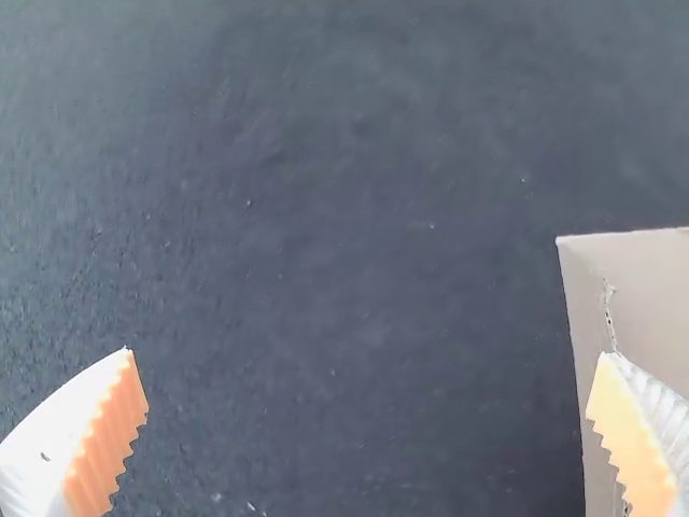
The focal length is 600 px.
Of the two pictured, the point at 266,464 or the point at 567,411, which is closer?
the point at 266,464

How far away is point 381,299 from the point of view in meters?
0.31

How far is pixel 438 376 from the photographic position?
29.9cm

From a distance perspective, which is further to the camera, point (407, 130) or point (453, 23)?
point (453, 23)

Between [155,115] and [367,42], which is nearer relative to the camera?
[155,115]

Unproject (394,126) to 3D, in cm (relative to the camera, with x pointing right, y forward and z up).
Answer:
(1.4, 36.1, 8.8)

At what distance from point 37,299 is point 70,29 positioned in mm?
228

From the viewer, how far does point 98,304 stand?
0.952 feet

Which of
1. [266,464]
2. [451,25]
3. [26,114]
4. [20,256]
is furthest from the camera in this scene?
[451,25]

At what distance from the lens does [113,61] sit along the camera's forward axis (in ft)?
1.18

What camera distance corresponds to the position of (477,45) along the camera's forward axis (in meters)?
0.40

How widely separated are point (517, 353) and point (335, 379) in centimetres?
9.8

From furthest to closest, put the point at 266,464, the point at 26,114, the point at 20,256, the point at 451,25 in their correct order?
the point at 451,25
the point at 26,114
the point at 20,256
the point at 266,464

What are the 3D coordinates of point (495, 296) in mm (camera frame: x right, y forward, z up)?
(68, 321, -15)

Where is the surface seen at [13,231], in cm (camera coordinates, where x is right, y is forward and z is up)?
(-21.9, 29.9, 2.3)

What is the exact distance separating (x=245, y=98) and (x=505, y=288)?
19.7 cm

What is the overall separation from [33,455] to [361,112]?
310 millimetres

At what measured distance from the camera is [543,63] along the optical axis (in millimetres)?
406

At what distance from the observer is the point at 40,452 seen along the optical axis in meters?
0.09

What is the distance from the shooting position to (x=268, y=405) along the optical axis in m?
0.28

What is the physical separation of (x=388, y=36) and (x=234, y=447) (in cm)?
29.3

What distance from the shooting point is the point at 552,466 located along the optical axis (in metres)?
0.28

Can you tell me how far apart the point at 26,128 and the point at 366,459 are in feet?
1.00
